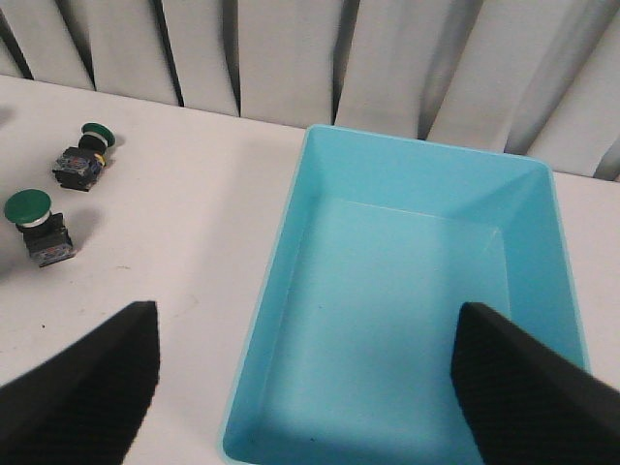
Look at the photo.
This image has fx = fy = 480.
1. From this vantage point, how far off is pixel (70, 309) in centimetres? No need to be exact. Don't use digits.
Forty-five centimetres.
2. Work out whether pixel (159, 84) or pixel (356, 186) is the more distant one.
Pixel (159, 84).
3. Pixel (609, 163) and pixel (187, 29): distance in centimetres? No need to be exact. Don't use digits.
Fifty-two centimetres.
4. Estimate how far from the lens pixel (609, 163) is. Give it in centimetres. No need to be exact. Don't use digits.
Fifty-eight centimetres.
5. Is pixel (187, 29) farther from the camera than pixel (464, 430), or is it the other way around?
Pixel (187, 29).
